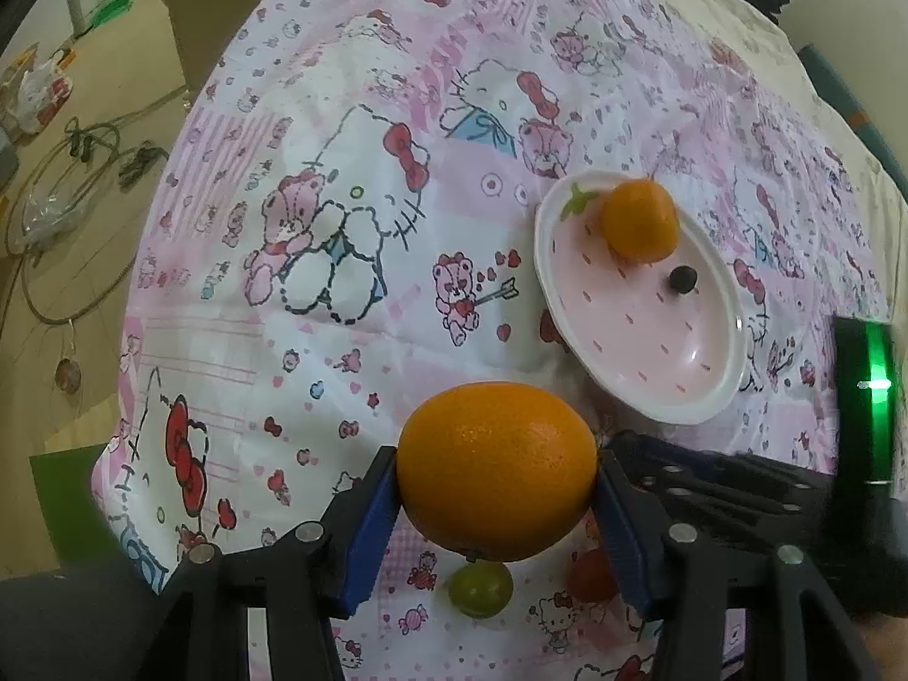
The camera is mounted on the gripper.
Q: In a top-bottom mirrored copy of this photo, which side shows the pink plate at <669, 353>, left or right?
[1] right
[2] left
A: [1] right
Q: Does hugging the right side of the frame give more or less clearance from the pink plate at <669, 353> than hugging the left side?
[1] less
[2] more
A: [1] less
